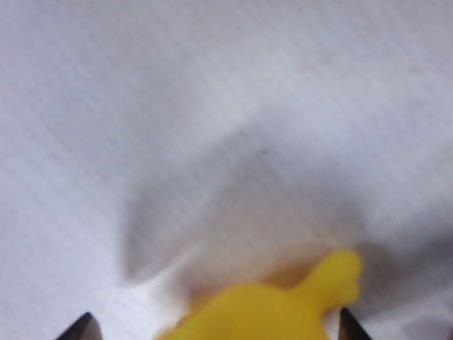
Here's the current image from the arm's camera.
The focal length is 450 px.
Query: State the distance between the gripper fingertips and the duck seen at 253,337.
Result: 0.5 in, roughly.
